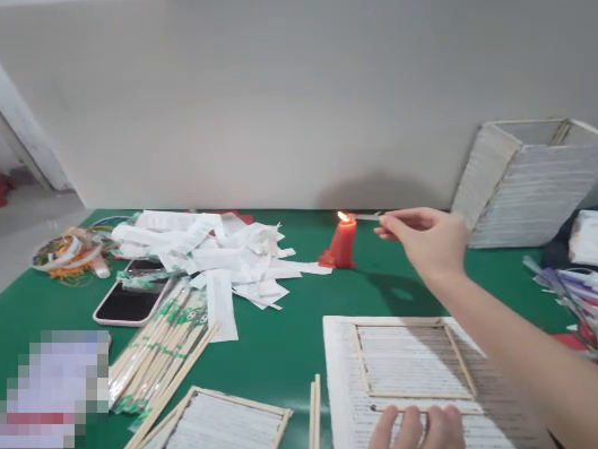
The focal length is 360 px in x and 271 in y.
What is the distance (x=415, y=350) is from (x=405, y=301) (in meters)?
0.101

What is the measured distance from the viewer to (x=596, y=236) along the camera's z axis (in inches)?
20.83

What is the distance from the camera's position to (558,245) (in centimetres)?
55.5

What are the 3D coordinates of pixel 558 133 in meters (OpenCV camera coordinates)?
(0.367, -0.167, 0.567)

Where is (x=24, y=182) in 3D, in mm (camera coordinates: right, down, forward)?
(-2076, -427, 2615)

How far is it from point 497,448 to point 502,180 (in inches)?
15.36

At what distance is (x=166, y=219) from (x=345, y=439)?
447 millimetres

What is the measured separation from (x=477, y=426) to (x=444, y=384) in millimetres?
51

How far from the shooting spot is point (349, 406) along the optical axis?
1.053 feet

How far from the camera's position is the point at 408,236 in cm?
39.4

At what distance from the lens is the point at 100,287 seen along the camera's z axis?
19.15 inches

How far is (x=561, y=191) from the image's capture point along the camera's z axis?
0.508 meters

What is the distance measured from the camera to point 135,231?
0.512 metres

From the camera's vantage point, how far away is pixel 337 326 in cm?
41.0

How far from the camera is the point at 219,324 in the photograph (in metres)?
0.419

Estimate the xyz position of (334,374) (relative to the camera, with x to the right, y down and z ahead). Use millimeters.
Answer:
(37, 207, 353)
